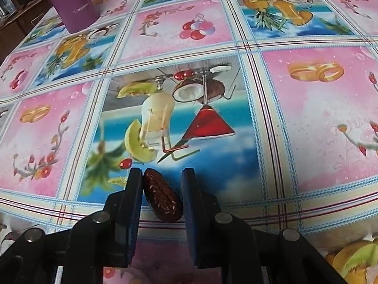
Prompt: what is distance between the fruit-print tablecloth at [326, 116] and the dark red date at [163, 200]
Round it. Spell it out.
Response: twelve centimetres

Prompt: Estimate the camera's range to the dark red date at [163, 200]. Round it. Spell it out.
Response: twelve centimetres

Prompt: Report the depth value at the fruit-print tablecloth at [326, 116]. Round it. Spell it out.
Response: twelve centimetres

